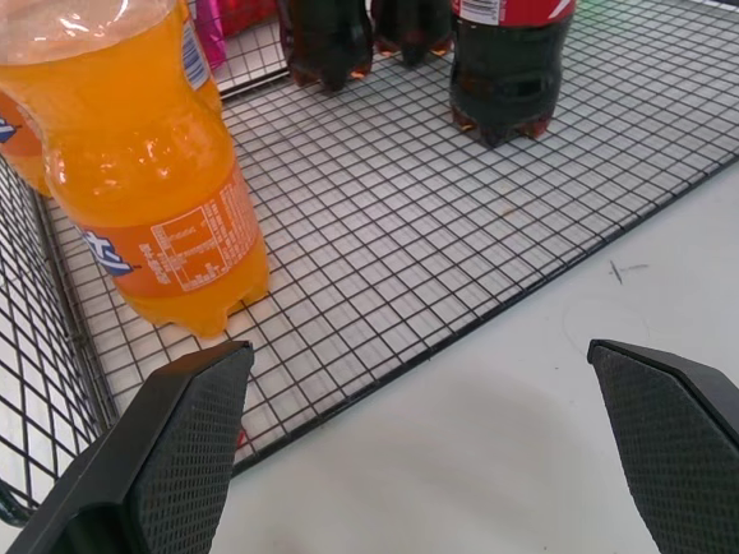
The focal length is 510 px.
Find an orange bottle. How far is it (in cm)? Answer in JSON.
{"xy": [143, 171], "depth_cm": 15.4}
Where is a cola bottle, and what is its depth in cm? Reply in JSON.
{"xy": [507, 70], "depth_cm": 24.0}
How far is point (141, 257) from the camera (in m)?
0.170
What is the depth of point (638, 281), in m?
0.207
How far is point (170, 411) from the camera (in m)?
0.070
